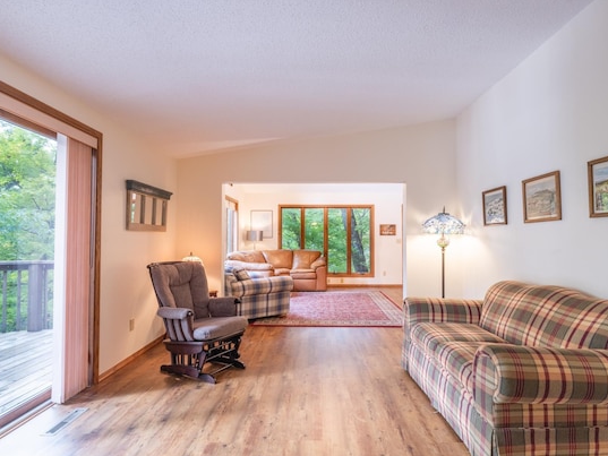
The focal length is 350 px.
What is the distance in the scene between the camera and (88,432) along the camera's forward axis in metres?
2.15

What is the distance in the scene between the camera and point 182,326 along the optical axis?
294 cm

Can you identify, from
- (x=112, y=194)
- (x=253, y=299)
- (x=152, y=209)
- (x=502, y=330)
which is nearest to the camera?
(x=502, y=330)

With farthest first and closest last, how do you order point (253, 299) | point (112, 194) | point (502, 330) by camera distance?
point (253, 299)
point (112, 194)
point (502, 330)

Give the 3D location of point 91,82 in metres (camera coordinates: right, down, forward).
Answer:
(-1.49, -1.02, 2.48)

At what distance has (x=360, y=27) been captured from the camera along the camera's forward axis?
6.99 feet

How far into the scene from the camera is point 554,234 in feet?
8.40

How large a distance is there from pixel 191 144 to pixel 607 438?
421 cm

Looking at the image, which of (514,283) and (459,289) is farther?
(459,289)

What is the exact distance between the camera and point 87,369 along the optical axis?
111 inches

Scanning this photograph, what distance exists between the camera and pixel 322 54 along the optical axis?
95.5 inches

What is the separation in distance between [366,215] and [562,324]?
663 cm

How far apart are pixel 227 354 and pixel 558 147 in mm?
3209

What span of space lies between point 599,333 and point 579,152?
1206 millimetres

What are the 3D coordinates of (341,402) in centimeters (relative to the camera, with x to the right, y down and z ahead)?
(27, 126, 253)

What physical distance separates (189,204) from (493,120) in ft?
12.0

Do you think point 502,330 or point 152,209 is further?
point 152,209

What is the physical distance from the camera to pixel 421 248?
14.6ft

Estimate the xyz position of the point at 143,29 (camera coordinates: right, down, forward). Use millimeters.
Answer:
(-896, -1103, 1972)

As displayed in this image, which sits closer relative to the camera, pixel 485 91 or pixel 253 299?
pixel 485 91

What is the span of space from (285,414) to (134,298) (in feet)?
6.63

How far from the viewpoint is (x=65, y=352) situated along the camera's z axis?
257 centimetres

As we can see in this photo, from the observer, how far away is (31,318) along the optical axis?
2460 millimetres
